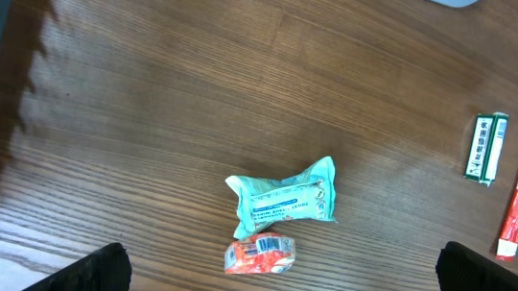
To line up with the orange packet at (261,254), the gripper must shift left.
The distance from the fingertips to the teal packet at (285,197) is 237 mm.
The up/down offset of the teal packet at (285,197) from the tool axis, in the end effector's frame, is 119 mm down.
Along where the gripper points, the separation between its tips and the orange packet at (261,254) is 176 mm.
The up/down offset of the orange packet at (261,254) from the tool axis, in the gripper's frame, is 173 mm down.
